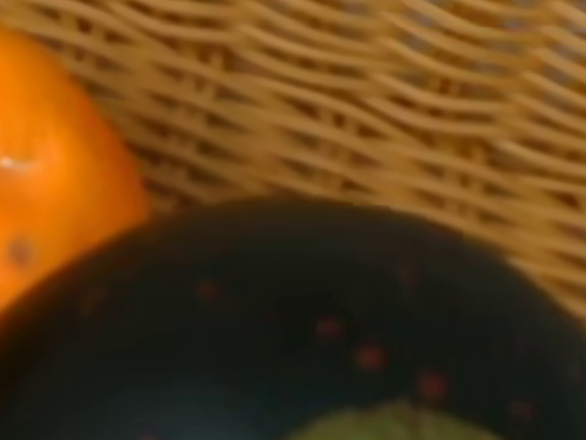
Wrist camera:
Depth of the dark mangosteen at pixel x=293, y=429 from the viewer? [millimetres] 91
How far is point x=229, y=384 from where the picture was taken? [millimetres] 93
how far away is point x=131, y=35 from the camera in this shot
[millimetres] 239
